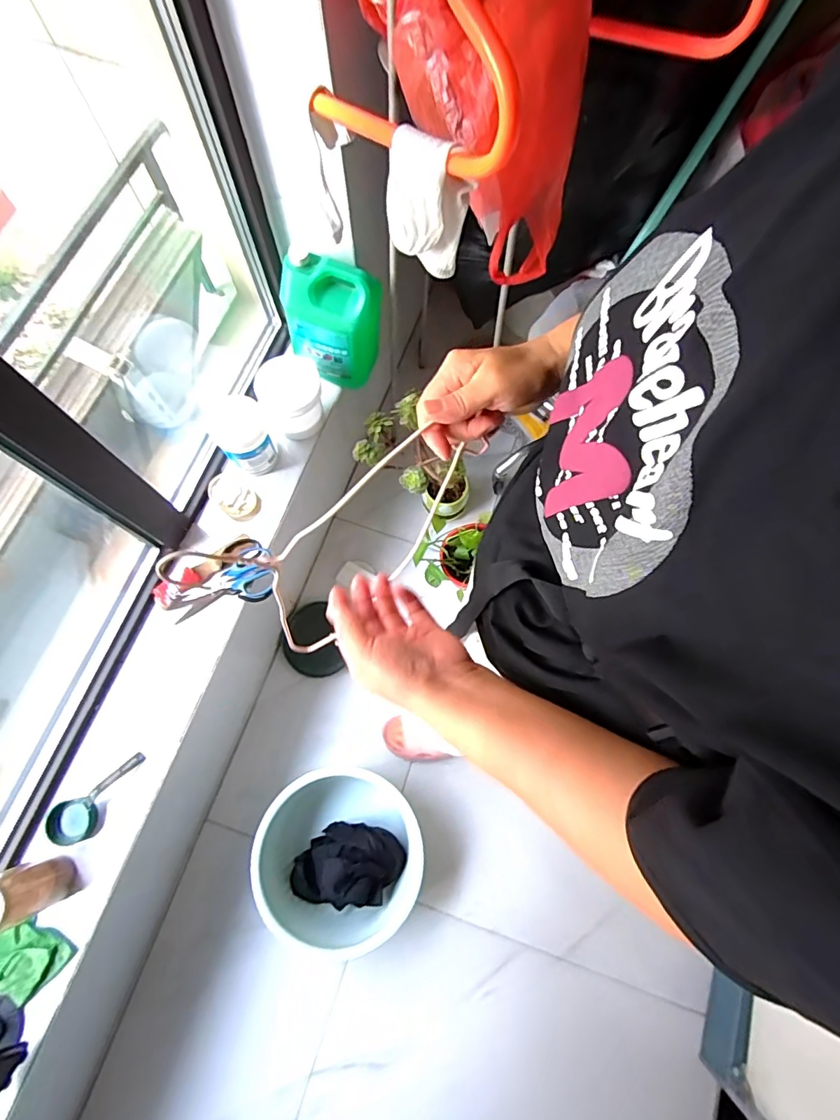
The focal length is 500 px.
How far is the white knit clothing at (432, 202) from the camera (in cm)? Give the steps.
Edge pixels: (439, 139), (429, 275)
Actual size ≈ 15.5 cm
Apparent size = √((439 - 429)² + (275 - 139)²) = 136 px
Depth = focal length × actual size / apparent size = 500 × 15.5 / 136 = 57.0 cm
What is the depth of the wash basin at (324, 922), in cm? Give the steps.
Edge pixels: (337, 768), (337, 960)
Actual size ≈ 41.3 cm
Apparent size = 960 - 768 = 192 px
Depth = focal length × actual size / apparent size = 500 × 41.3 / 192 = 107.6 cm
